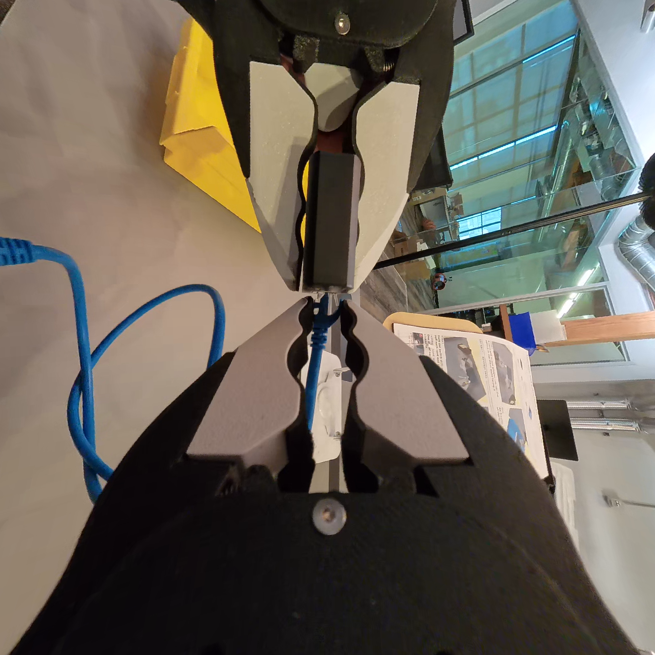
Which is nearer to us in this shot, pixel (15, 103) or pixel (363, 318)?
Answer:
pixel (363, 318)
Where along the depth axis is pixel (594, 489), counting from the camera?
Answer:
332.4 centimetres
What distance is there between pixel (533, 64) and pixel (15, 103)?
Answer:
657.3 centimetres
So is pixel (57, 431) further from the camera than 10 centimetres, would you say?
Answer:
yes
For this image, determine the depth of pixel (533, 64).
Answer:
425.3 centimetres
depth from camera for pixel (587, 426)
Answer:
336.6 centimetres
